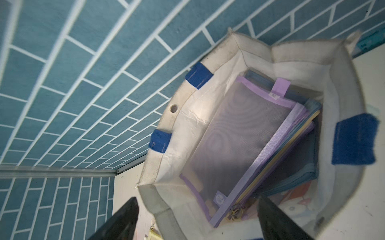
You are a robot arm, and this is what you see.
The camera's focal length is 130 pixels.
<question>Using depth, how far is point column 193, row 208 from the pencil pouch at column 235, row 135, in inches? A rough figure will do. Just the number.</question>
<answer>6</answer>
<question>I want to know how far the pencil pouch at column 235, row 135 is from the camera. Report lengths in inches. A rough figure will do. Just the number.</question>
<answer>9</answer>
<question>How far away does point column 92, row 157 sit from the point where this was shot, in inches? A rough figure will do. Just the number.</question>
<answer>22</answer>
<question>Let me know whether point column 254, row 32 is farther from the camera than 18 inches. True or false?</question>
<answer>false</answer>
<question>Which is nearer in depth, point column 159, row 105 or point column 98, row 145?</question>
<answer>point column 159, row 105</answer>
